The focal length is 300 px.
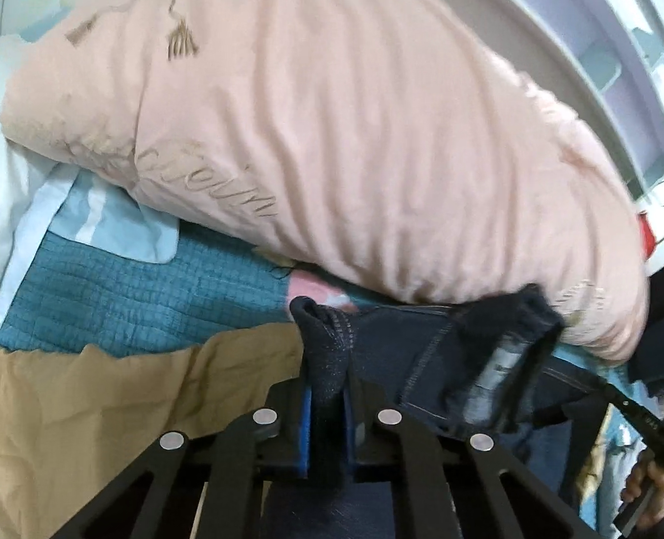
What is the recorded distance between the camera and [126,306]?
181 millimetres

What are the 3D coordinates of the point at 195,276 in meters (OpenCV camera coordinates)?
(-0.106, 0.005, 0.217)

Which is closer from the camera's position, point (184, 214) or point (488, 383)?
point (184, 214)

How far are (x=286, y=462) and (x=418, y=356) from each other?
0.186m

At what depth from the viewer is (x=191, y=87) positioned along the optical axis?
0.119m

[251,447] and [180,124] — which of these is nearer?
[251,447]

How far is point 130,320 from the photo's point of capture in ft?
0.585

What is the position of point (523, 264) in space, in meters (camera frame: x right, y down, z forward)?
(0.163, -0.006, 0.220)

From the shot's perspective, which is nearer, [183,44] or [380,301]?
[183,44]

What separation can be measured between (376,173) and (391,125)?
29 mm

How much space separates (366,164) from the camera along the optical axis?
0.158 m

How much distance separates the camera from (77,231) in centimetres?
18.0

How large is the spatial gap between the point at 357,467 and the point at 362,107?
159 millimetres

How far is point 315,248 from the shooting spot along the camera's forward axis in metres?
0.193

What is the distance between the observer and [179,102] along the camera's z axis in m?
0.120

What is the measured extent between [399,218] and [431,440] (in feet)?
0.452

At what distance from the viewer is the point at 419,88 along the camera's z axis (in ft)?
0.503

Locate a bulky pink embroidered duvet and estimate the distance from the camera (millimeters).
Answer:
(351, 129), 148 millimeters
